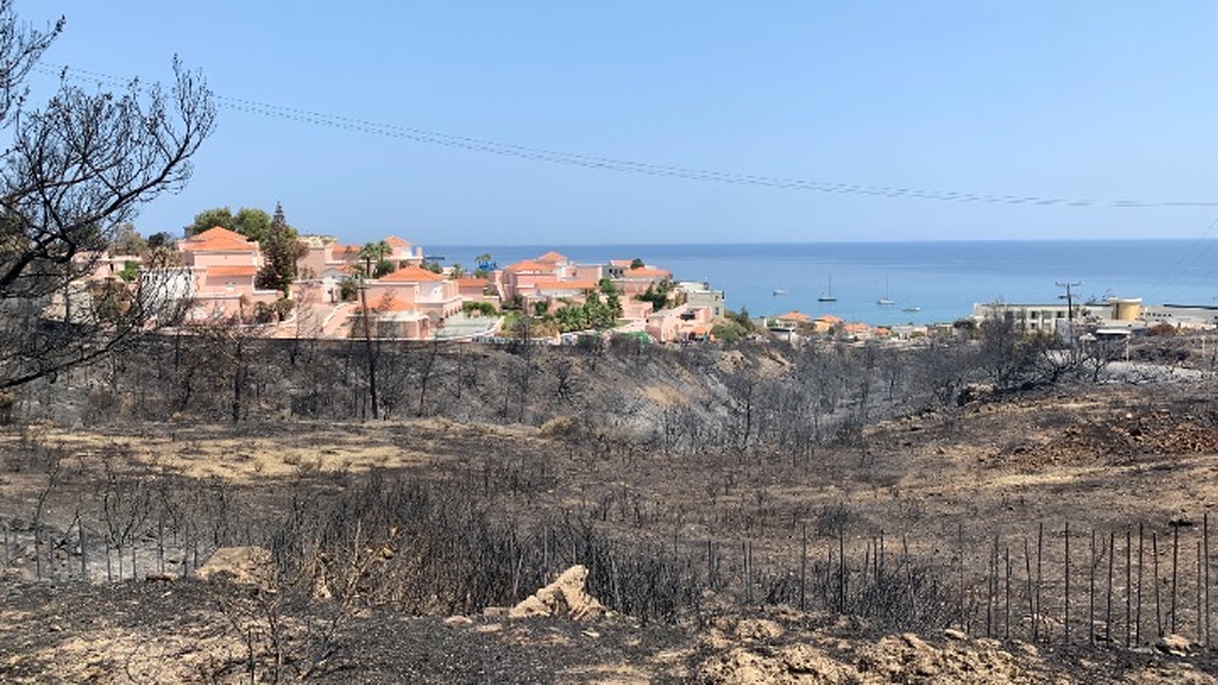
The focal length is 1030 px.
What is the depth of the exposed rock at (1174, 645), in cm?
768.4
